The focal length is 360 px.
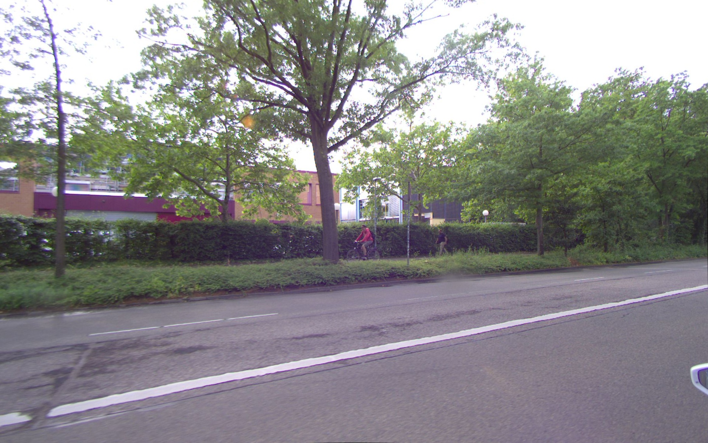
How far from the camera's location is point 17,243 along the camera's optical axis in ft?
47.1

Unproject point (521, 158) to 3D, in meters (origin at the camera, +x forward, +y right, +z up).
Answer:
(17.39, 7.91, 3.04)

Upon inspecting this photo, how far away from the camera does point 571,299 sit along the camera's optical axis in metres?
7.32

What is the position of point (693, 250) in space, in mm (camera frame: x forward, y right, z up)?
(25654, 23767, -1784)

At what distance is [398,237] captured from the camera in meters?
23.0

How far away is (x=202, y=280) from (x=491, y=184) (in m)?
14.2

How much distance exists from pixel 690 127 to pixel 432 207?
43.2 m

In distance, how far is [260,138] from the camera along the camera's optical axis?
22208 millimetres

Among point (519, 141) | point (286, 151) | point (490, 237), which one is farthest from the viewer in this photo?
point (490, 237)

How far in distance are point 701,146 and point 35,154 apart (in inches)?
1264

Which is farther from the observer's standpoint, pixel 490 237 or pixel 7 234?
pixel 490 237

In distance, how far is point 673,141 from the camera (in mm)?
22538

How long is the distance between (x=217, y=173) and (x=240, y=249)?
22.9ft

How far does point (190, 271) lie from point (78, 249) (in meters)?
8.94

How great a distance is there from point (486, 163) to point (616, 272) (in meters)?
6.56

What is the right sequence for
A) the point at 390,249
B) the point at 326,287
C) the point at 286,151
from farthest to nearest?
the point at 390,249 → the point at 286,151 → the point at 326,287

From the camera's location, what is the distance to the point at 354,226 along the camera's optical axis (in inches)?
856

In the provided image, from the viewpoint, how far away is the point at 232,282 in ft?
32.0

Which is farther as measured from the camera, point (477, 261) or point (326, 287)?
point (477, 261)

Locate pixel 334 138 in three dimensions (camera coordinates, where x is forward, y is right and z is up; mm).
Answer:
(14236, -882, 3224)

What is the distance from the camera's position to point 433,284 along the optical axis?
10.3 m

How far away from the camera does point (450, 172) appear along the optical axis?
2611cm
